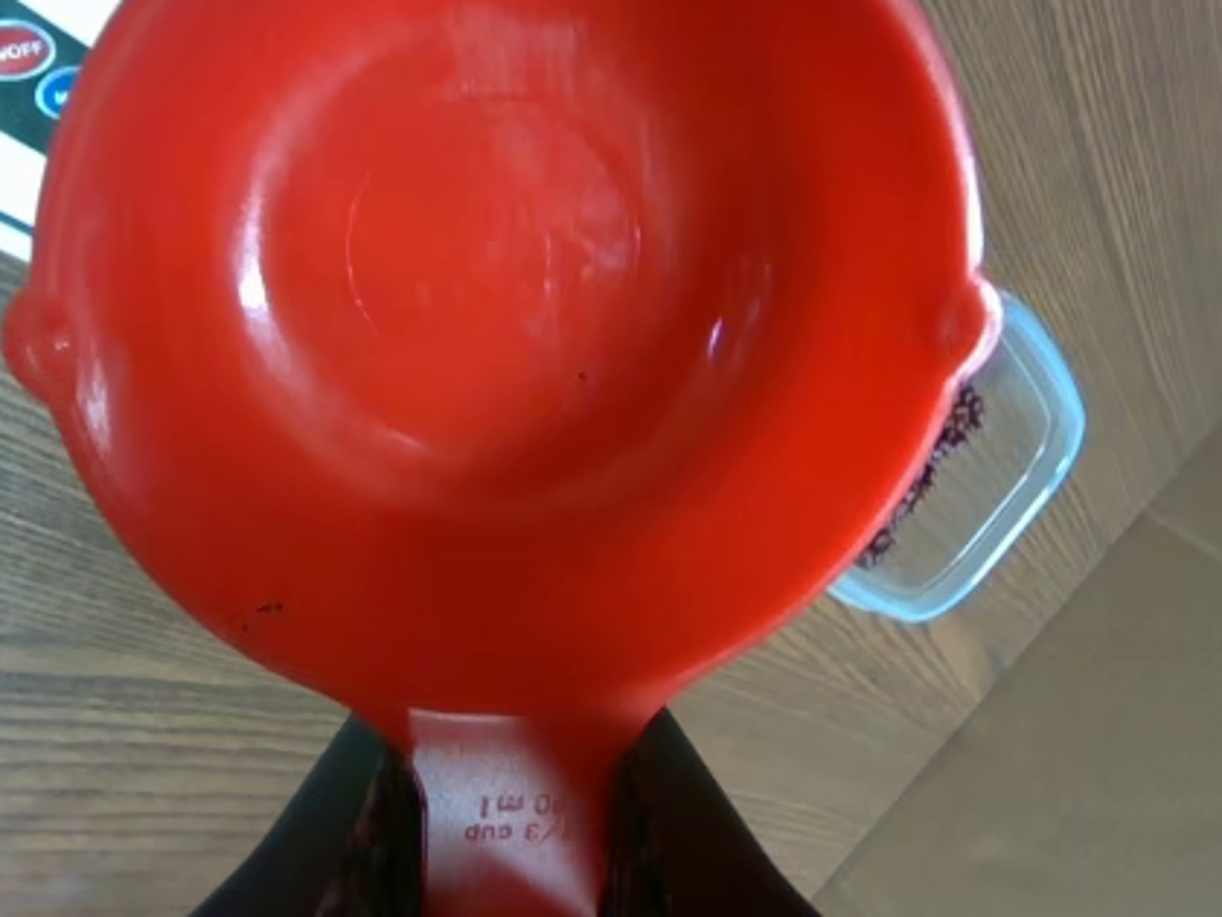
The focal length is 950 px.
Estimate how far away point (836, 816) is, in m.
0.698
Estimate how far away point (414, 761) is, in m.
0.078
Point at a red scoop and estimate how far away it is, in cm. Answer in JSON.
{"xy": [504, 321], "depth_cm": 9.2}
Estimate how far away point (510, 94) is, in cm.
8.9
